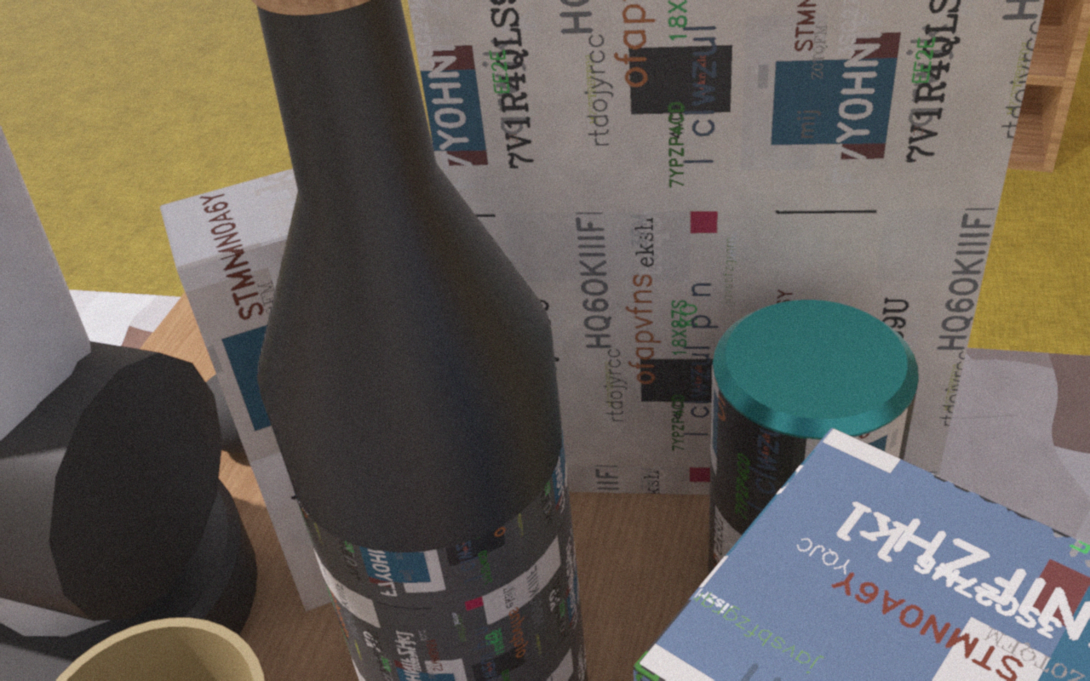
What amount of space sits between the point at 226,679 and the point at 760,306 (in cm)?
22.3

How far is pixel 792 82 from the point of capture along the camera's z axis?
35.0cm

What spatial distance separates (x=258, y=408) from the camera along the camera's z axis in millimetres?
383

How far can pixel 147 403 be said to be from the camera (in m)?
0.38

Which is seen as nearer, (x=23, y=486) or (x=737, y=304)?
(x=23, y=486)

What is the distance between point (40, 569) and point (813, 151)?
0.28 meters

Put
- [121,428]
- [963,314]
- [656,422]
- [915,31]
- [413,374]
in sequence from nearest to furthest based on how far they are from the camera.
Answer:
[413,374]
[915,31]
[121,428]
[963,314]
[656,422]

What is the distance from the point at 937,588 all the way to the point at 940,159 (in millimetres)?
201

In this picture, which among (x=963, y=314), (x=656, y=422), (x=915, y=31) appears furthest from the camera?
(x=656, y=422)

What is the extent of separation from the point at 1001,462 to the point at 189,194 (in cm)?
160.7

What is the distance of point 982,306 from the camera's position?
148.6cm

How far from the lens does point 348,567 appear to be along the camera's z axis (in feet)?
0.97

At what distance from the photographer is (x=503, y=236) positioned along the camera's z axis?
40.1 centimetres

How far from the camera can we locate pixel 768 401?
0.35m

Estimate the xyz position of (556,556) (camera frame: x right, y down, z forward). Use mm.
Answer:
(3, 61, 318)

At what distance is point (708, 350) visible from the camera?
1.404ft

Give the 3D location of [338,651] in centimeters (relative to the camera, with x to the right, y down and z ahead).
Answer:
(-8.1, 12.2, 44.0)

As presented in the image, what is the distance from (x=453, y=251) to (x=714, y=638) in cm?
10.5

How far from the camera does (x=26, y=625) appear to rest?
41.0 cm

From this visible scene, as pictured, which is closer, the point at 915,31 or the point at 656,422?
the point at 915,31

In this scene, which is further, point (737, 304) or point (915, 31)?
point (737, 304)

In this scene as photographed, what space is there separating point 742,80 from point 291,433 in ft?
0.59

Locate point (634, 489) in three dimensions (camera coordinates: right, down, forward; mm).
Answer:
(39, 64, 485)
